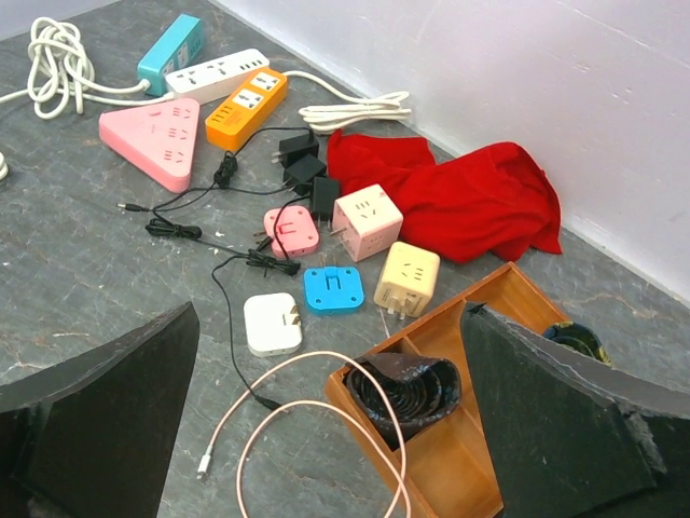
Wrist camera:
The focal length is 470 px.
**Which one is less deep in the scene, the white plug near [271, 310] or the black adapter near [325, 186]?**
the white plug

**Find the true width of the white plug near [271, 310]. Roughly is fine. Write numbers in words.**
fifty-six millimetres

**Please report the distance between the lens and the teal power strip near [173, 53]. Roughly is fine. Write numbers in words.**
six hundred seventy-one millimetres

